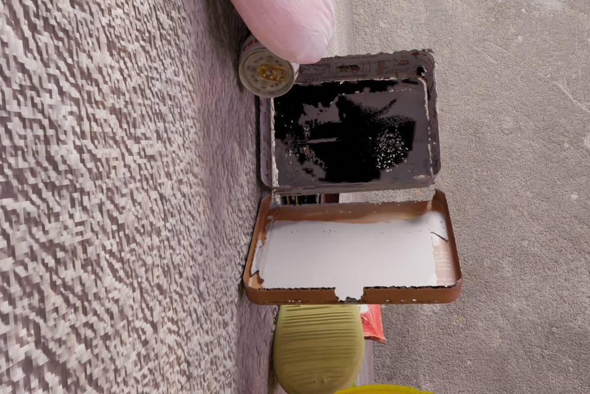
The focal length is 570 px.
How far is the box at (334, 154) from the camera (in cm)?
54.1
